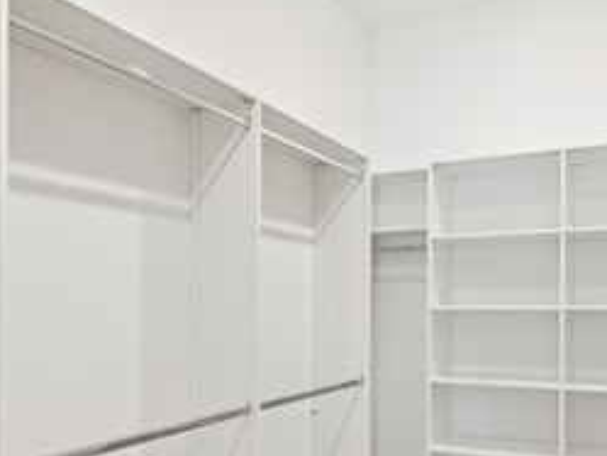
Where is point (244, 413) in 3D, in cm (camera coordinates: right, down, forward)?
(-19, 64, 207)

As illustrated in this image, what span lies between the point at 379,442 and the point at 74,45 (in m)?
2.62

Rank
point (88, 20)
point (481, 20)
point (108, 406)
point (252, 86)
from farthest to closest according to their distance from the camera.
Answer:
point (481, 20) > point (252, 86) > point (108, 406) > point (88, 20)

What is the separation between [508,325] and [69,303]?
2173 millimetres

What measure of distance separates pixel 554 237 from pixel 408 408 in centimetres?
122

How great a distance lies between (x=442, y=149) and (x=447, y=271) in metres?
0.66

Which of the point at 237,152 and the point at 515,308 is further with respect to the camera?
the point at 515,308

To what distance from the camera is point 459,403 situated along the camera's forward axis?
10.3ft

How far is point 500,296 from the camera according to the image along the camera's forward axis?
10.1ft

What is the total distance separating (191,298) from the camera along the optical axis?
7.29 ft

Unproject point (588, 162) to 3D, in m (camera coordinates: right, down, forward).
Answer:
(1.38, -0.30, 2.91)

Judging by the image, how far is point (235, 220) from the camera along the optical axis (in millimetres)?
2136

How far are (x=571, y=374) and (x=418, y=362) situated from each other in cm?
81

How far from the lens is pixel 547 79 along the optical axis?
3074 millimetres

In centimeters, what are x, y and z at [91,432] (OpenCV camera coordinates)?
(-63, 62, 182)

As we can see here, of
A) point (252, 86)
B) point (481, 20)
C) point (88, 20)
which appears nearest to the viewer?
point (88, 20)

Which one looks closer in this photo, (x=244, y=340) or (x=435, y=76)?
(x=244, y=340)

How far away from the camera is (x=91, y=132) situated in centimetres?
193

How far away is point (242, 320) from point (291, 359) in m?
0.82

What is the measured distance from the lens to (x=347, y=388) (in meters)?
2.90

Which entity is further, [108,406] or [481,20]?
[481,20]

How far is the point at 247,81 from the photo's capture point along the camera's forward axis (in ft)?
8.40

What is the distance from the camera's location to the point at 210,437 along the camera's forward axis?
2130 mm
